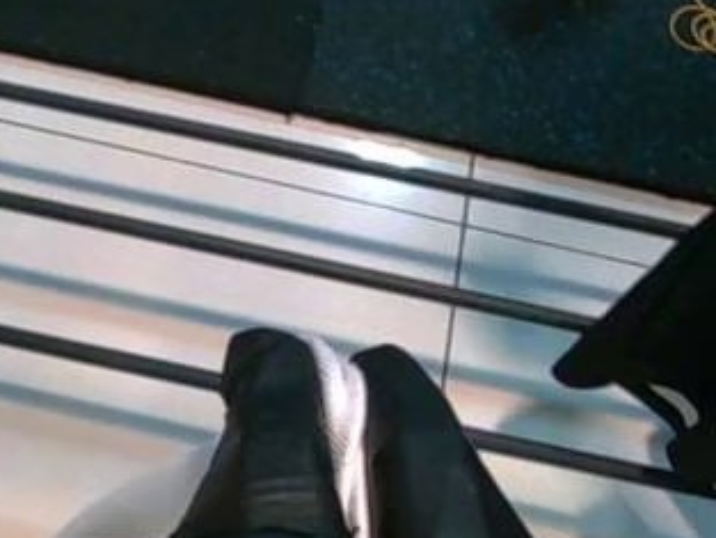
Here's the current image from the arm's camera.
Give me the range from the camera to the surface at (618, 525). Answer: 74.6 cm
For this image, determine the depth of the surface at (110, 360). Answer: 67.2 cm
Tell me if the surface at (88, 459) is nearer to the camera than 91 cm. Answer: yes
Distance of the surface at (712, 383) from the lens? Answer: 52.1 cm
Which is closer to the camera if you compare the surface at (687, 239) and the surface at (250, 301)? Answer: the surface at (687, 239)
